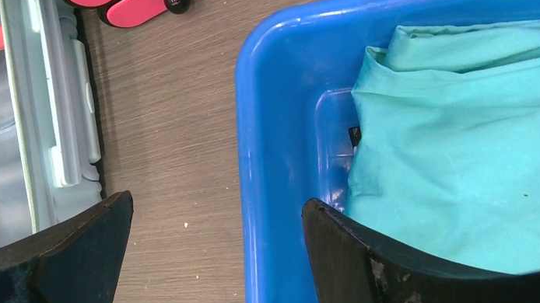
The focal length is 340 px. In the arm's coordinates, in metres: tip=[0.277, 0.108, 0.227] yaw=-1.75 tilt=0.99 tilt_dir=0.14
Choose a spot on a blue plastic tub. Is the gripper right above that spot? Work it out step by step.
Blue plastic tub: pixel (303, 47)
Where the gripper would land: (290, 191)
Offset right in the image: about 0.017 m
Offset up in the image: about 0.108 m
Image right, in the arm's axes = (cos(yaw), sin(yaw)) = (cos(-1.75), sin(-1.75)) = (-0.178, -0.984)
Image up, in the arm's axes = (-sin(yaw), cos(yaw)) = (0.984, -0.178)
Move = offset right * image right + offset up * image up = 0.017 * (-0.178, -0.984) + 0.108 * (0.984, -0.178) = (0.103, -0.036) m
New position = tip + move = (0.277, 0.108) + (0.103, -0.036) = (0.380, 0.072) m
Distance to move = sqrt(0.103^2 + (-0.036)^2) = 0.109 m
Lined up (within 0.02 m)? 0.109 >= 0.02, so no
